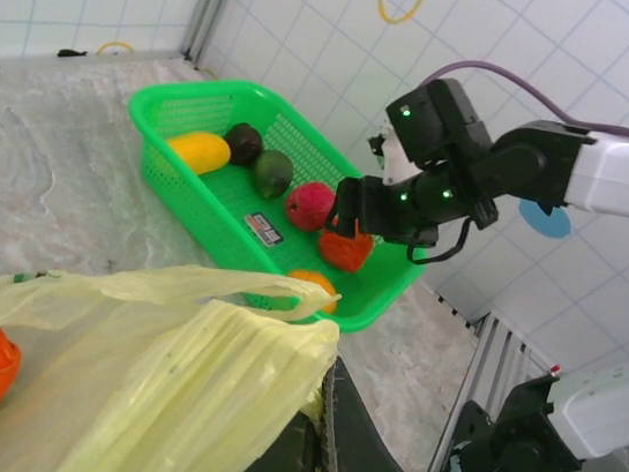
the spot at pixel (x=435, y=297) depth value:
72.7 cm
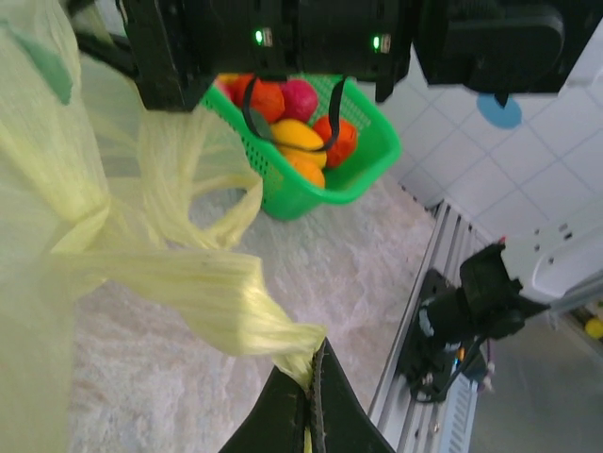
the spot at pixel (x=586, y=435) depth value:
54.8 cm
